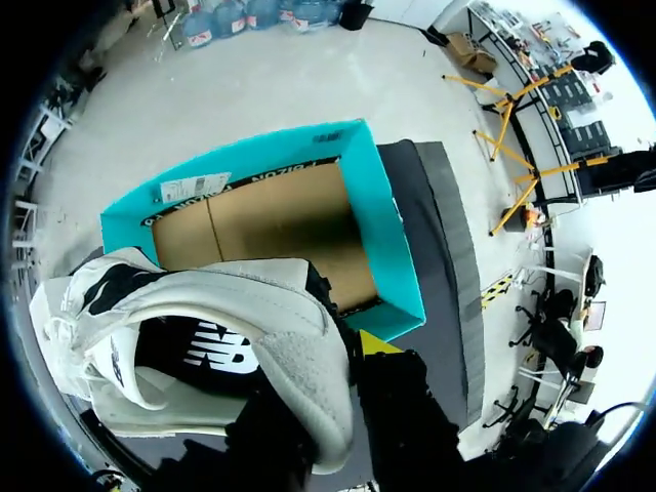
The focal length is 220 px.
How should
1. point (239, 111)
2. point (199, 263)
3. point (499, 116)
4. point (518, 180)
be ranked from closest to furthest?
1. point (199, 263)
2. point (239, 111)
3. point (518, 180)
4. point (499, 116)

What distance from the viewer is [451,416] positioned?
0.478m

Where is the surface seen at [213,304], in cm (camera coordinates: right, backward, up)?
(-4.7, -6.6, -1.9)

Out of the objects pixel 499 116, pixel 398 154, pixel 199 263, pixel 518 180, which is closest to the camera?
pixel 199 263

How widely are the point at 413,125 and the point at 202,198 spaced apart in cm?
148.1

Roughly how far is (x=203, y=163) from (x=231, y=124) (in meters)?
1.163

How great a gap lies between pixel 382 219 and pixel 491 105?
238.3 cm

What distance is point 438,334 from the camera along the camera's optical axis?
0.449 m

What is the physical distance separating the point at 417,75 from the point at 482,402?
225.7 centimetres

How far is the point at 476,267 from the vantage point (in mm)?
481

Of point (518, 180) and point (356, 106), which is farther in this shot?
point (518, 180)

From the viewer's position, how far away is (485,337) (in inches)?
58.80

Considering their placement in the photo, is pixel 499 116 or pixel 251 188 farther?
pixel 499 116

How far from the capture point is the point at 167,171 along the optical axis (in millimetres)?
182

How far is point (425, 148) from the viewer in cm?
44.3

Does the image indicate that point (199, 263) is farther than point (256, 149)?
Yes

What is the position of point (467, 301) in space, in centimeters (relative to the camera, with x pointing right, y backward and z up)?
(31.7, -47.3, -12.6)

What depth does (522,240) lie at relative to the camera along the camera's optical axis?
160.7cm

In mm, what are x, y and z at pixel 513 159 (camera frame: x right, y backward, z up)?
(1794, -1592, 983)

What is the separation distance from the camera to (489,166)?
147.7 cm

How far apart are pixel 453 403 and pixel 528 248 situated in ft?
6.731

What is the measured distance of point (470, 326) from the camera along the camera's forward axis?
1.572ft

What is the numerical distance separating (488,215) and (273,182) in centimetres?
172.7
